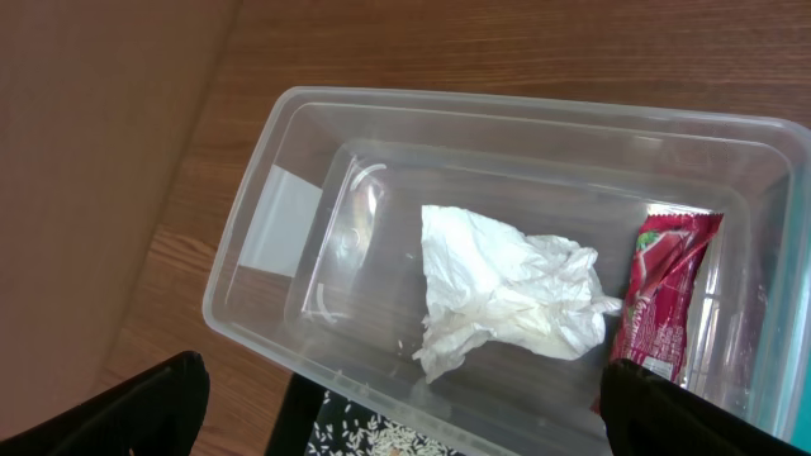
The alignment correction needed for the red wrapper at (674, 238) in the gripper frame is 17 centimetres right and 4 centimetres down.
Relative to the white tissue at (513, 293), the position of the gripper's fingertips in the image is lower.
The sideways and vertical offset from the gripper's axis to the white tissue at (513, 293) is 7 centimetres right and 8 centimetres down.
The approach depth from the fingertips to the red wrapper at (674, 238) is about 15 centimetres.
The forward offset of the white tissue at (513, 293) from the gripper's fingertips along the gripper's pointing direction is 15 centimetres.
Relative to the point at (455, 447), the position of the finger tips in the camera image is higher.
